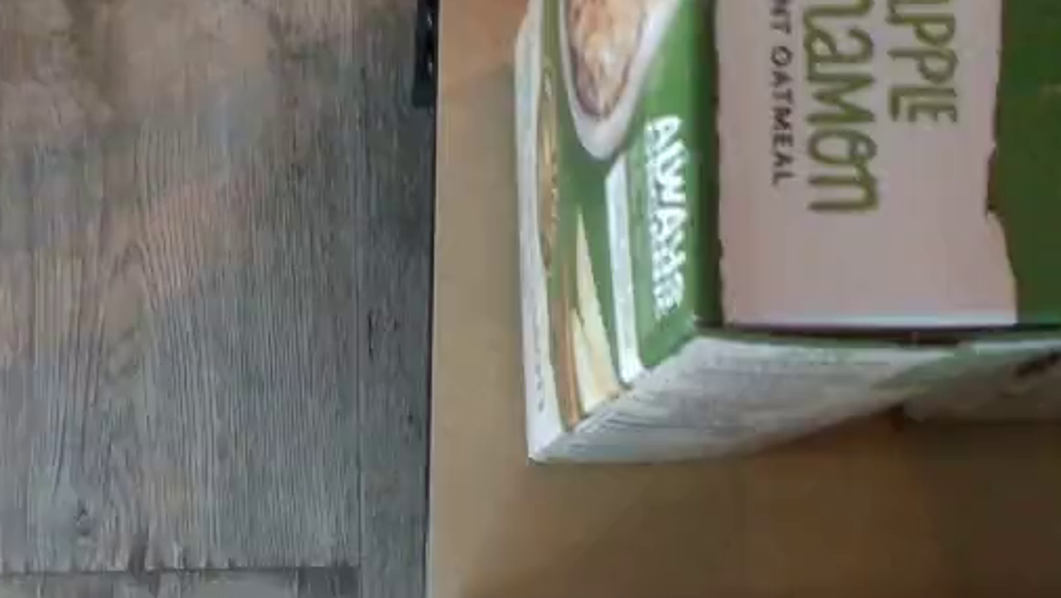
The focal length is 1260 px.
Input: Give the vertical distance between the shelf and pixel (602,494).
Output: 0.0cm.
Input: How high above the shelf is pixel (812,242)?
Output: 20.0cm.
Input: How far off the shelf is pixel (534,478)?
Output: 0.0cm.
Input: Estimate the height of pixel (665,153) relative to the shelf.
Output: 19.3cm.
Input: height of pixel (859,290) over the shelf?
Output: 20.0cm.
